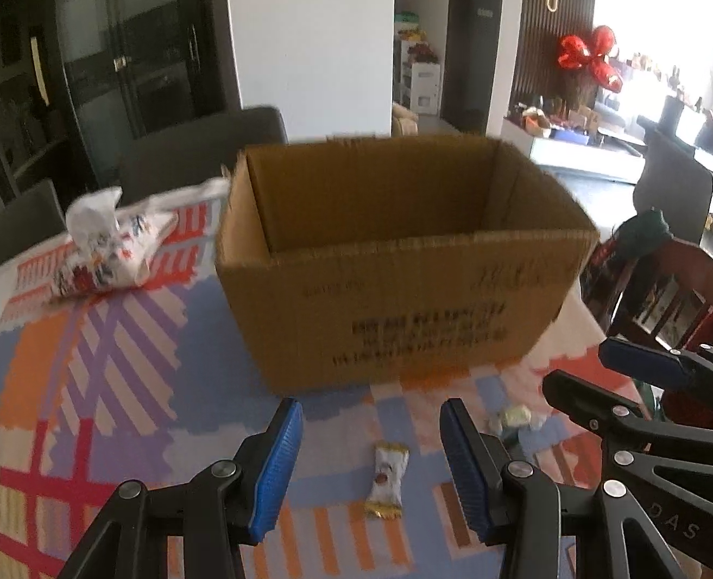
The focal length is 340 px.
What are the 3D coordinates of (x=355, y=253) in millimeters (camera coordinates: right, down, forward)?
(0, -17, 156)

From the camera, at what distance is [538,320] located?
0.229 meters

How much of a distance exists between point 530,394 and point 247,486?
0.258 m

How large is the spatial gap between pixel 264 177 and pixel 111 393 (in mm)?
260

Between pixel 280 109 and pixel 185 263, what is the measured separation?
1.020 meters

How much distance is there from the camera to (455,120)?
297.7 centimetres

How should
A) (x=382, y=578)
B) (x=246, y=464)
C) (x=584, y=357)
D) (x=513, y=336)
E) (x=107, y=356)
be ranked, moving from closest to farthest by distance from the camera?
1. (x=246, y=464)
2. (x=382, y=578)
3. (x=513, y=336)
4. (x=584, y=357)
5. (x=107, y=356)

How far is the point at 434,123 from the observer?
118.36 inches

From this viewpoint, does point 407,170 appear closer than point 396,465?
No

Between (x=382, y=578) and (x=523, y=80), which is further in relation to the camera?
(x=523, y=80)

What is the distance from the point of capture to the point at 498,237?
162 mm

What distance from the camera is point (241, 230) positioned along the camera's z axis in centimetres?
21.5

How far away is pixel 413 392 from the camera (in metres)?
0.261

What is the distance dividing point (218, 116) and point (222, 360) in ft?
1.692

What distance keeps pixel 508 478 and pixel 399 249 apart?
11.4 cm

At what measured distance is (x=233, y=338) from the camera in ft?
1.006

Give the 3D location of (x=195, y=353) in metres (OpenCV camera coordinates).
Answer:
(-0.158, 0.059, 0.295)

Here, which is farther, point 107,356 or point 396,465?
point 107,356

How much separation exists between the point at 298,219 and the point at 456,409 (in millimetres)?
243

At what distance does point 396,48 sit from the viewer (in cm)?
308.2

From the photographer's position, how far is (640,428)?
0.245 ft

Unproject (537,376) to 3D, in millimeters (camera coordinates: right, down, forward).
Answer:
(164, 76, 263)

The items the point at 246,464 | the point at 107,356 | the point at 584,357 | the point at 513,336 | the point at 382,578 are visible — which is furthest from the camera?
the point at 107,356
